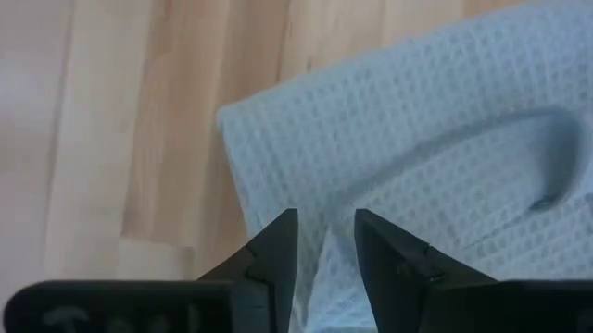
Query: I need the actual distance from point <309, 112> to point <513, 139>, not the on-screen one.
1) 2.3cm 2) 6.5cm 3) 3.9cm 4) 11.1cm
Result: 4
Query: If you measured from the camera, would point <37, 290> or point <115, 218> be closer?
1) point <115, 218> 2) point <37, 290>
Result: 2
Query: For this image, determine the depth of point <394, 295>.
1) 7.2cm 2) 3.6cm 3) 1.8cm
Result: 1
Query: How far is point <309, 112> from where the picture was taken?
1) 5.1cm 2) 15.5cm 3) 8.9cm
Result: 2
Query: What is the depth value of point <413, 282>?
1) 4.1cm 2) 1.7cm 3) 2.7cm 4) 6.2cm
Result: 4
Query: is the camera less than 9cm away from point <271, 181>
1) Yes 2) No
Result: 2
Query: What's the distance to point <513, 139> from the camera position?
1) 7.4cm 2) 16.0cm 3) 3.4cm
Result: 2
